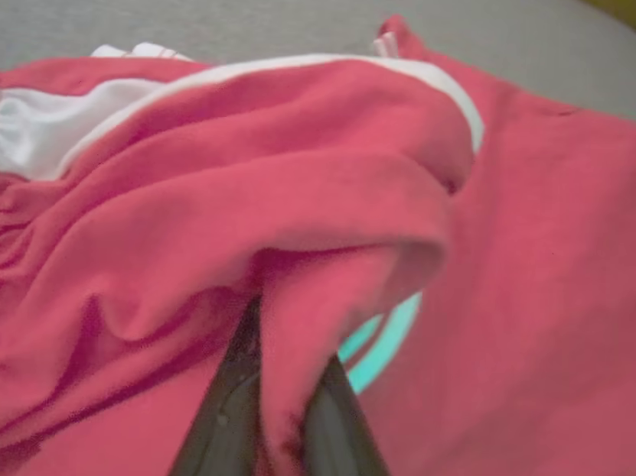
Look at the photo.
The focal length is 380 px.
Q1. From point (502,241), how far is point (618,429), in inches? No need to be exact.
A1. Just about 4 inches.

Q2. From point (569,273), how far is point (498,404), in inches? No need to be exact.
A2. Just about 3 inches.

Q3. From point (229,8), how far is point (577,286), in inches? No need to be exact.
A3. Just about 9 inches.

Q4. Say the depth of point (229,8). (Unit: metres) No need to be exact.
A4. Its depth is about 0.21 metres.

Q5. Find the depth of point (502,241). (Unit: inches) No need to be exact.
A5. Looks like 8 inches.

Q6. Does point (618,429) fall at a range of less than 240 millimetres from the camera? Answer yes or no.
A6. Yes.

